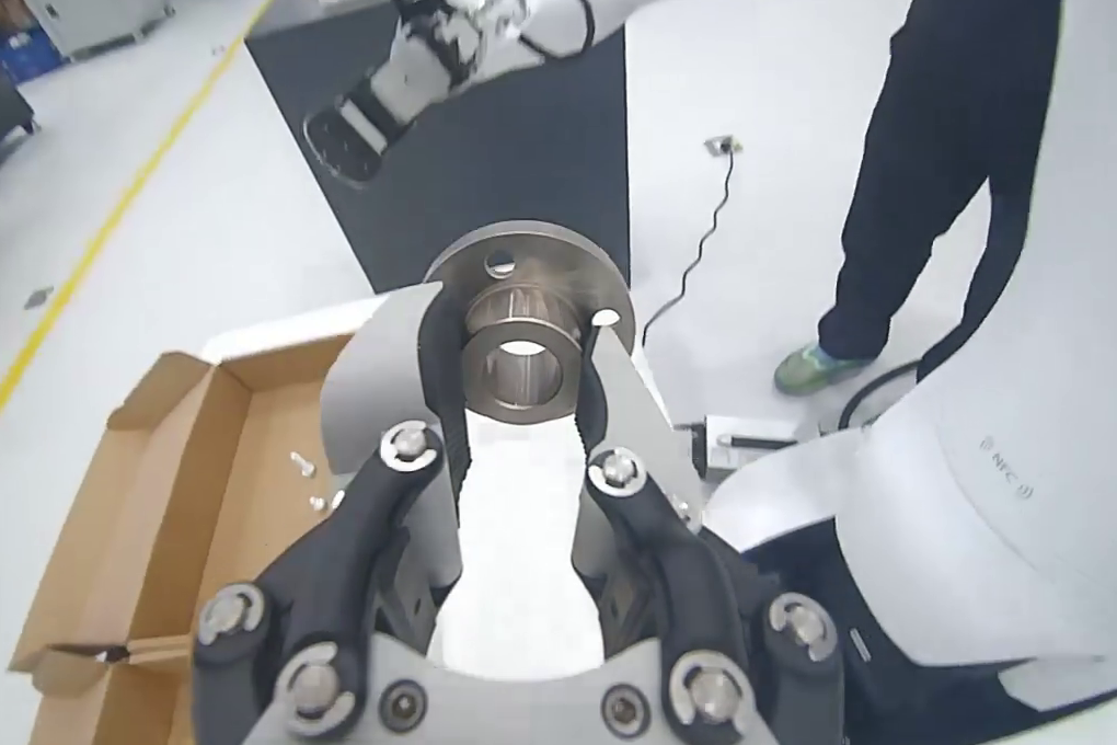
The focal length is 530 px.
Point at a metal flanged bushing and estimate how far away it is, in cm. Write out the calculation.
Pixel: (532, 288)
Edge pixels: (507, 223), (569, 414)
Apparent span = sqrt((569 - 507)^2 + (414 - 223)^2) = 201 px
Actual span: about 5.1 cm
Depth = focal length * actual span / apparent span = 530 * 5.1 / 201 = 13.4 cm
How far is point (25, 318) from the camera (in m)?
2.114
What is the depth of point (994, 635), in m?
0.303
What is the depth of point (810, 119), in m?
2.101
